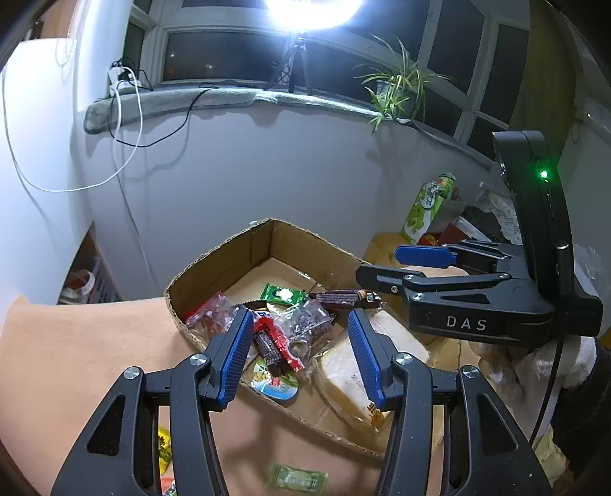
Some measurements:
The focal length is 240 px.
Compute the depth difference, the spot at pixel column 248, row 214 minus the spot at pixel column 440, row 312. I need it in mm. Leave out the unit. 553
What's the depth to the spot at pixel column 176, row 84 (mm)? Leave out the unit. 821
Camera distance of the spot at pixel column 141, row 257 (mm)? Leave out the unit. 611
